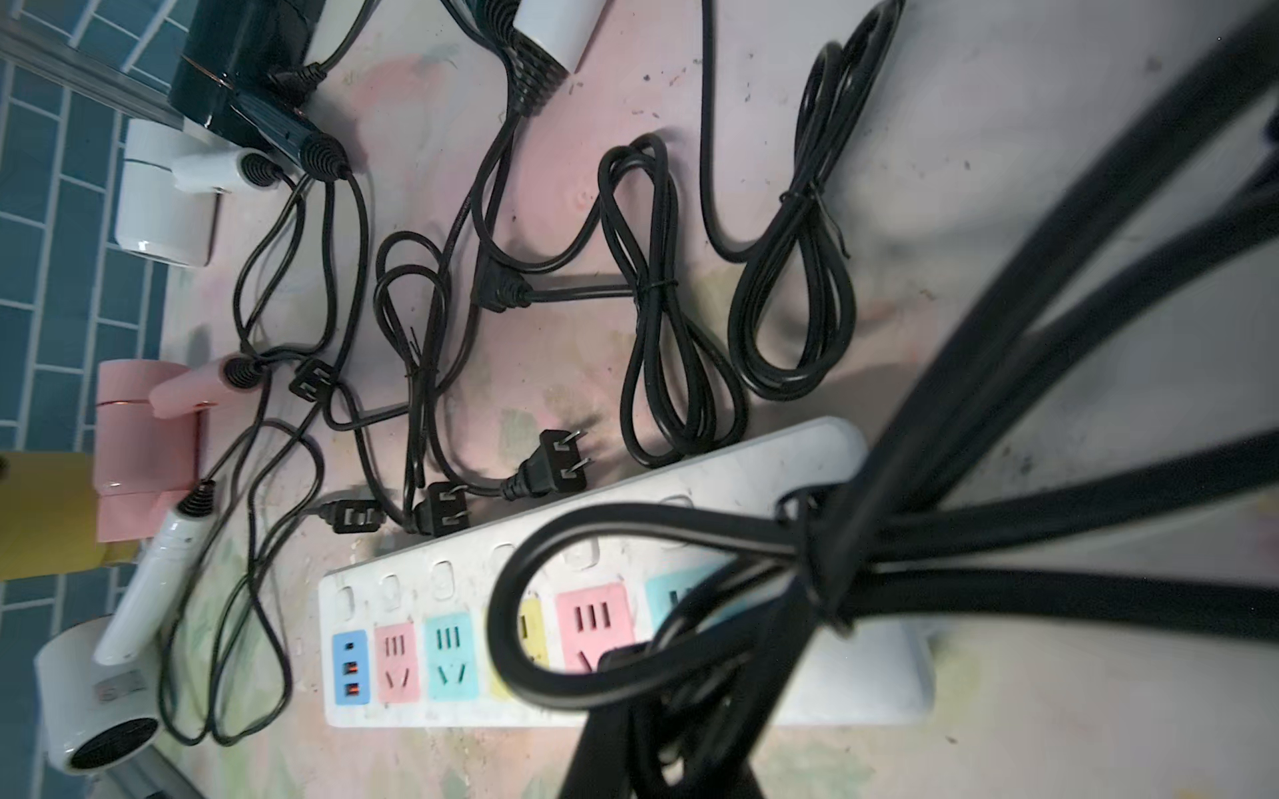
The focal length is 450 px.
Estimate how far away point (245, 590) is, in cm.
37.6
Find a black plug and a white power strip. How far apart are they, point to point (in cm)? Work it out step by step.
Black plug: pixel (441, 514), depth ≈ 23.7 cm
White power strip: pixel (406, 667), depth ≈ 21.7 cm
Offset across the image ≈ 6.5 cm
Depth offset = 23.7 - 21.7 = 2.0 cm
Total distance = sqrt(offset across the image^2 + depth offset^2) = sqrt(6.5^2 + 2.0^2) = 6.8 cm
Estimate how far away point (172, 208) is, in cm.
44.3
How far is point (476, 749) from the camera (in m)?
0.23
